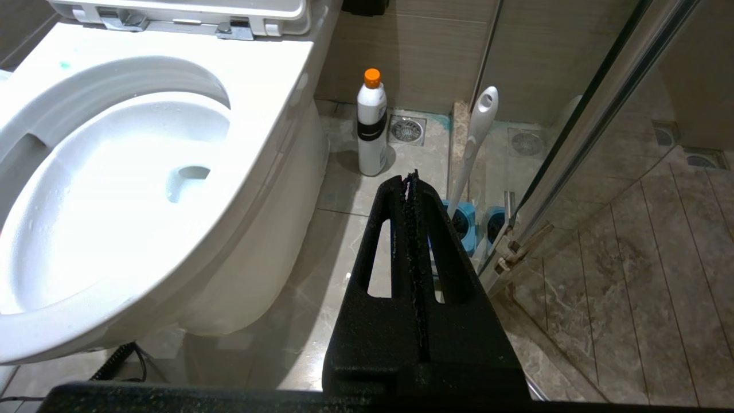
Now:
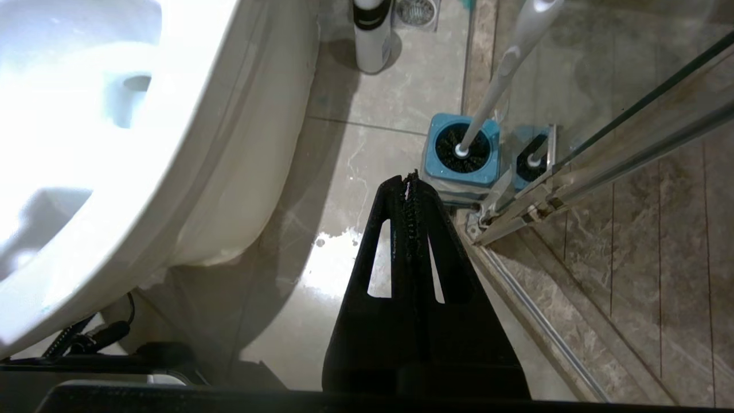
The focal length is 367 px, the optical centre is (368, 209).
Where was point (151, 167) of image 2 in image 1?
[219, 207]
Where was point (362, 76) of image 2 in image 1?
[363, 177]
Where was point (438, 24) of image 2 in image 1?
[425, 140]
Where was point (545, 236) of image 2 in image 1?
[527, 308]
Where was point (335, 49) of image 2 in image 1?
[341, 157]
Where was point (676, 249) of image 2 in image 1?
[648, 321]
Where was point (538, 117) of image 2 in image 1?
[498, 190]
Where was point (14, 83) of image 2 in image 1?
[106, 166]
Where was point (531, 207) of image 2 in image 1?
[500, 259]
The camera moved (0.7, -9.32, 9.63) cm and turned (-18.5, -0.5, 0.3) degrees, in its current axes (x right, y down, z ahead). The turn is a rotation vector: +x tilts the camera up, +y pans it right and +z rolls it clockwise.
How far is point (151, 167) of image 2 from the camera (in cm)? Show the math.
Match in image 1: (219, 207)
Lens distortion: small
Without the rotation = (219, 207) rotated by (18.5, 0.5, -0.3) degrees = (214, 85)
Disparity in y = 85 - 167 = -82 px
Pixels from centre = 85 - 209 = -124 px
Depth = (focal length * move down - pixels from centre * move ahead) / disparity = (367 * (-9.32) - (-124) * 9.63) / (-82) = (-3420.44 - (-1194.12)) / (-82) = -2226.32 / (-82) = 27.2 cm
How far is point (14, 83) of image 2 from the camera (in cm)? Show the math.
Match in image 1: (106, 166)
Lens distortion: small
Without the rotation = (106, 166) rotated by (18.5, 0.5, -0.3) degrees = (85, 39)
Disparity in x = 85 - 14 = 71 px
Pixels from centre = 85 - 368 = -283 px
Depth = (focal length * move right - pixels from centre * move ahead) / disparity = (367 * 0.7 - (-283) * 9.63) / 71 = (256.9 - (-2725.29)) / 71 = 2982.19 / 71 = 42.0 cm
